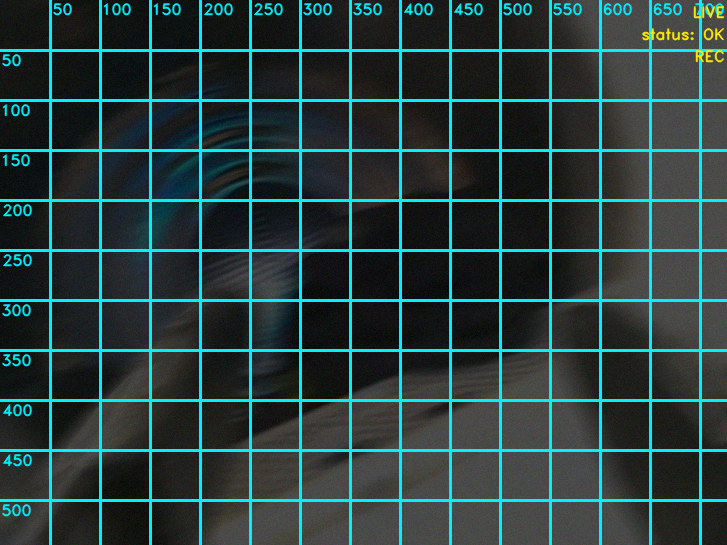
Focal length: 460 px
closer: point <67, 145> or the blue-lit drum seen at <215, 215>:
point <67, 145>
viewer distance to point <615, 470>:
8.3 cm
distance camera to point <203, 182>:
71.4 cm
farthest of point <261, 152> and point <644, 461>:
point <261, 152>
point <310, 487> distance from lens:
24.3 cm
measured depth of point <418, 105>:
66.4 cm
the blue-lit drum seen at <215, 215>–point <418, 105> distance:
34.7 cm
